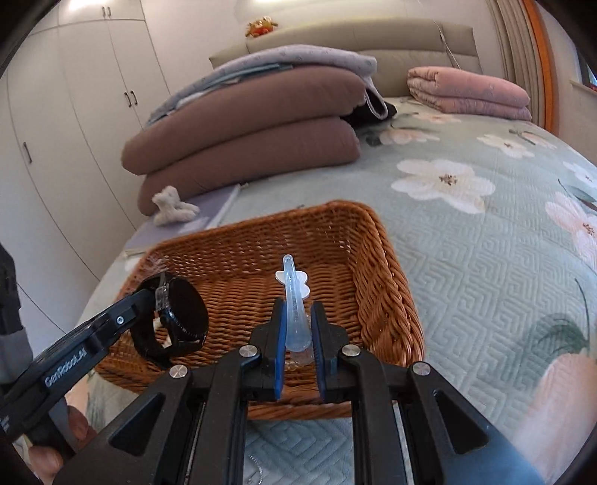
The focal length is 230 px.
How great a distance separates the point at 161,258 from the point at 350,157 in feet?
1.299

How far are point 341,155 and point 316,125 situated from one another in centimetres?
8.4

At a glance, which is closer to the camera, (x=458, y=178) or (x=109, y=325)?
(x=109, y=325)

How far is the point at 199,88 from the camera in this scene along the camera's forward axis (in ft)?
1.454

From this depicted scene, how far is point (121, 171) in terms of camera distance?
1.016 meters

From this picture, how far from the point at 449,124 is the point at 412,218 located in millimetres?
625

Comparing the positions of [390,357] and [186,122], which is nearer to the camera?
[390,357]

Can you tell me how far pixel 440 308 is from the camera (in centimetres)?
17.2

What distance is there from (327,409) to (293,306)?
0.189 feet

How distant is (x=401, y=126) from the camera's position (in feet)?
2.007

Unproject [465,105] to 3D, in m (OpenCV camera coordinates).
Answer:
(0.747, -0.639, 0.658)

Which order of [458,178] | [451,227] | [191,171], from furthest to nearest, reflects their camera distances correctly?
[191,171], [458,178], [451,227]

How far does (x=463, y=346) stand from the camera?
5.43 inches

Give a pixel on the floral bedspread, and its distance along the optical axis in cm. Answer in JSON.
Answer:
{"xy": [466, 284], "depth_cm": 17.8}

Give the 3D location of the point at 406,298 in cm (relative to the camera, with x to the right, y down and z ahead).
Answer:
(6.5, 3.0, 12.3)

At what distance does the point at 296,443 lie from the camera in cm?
12.2

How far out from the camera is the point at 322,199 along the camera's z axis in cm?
36.7

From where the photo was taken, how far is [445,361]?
0.136 m

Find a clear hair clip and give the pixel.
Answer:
[293, 299]
